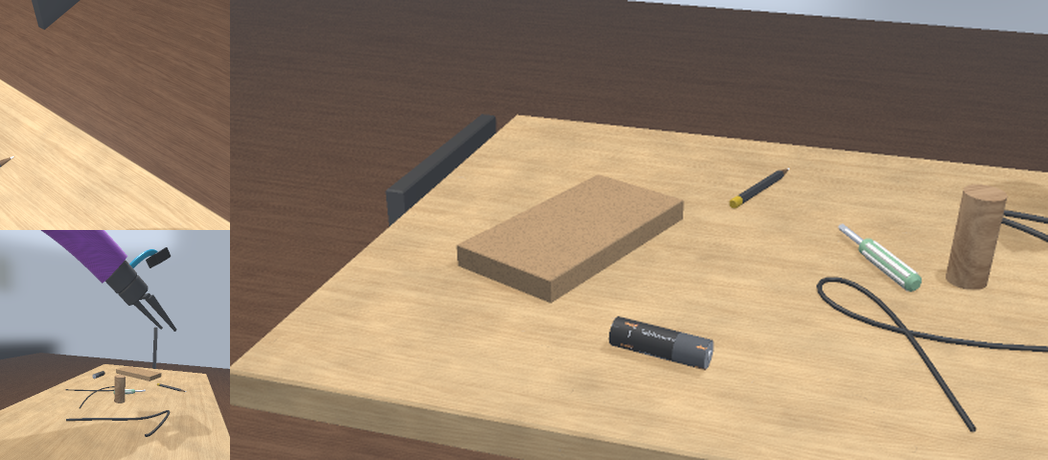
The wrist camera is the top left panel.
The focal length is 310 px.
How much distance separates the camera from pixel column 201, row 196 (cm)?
Estimated at 114.9 cm.
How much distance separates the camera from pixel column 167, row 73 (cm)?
Estimated at 149.7 cm.
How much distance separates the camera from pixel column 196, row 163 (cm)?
Estimated at 122.5 cm.
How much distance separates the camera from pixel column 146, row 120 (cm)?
Estimated at 134.6 cm.
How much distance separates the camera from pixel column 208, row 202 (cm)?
Estimated at 113.4 cm.
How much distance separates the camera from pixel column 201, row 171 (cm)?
Estimated at 120.5 cm.
